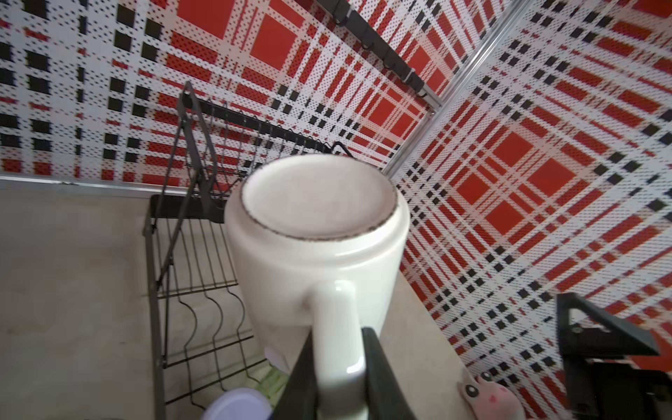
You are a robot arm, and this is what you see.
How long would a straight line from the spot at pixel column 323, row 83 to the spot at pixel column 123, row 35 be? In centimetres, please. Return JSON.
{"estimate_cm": 34.8}
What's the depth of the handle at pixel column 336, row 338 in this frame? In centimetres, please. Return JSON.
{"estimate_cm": 6.9}
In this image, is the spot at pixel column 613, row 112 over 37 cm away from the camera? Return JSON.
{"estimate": true}
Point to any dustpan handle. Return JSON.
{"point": null}
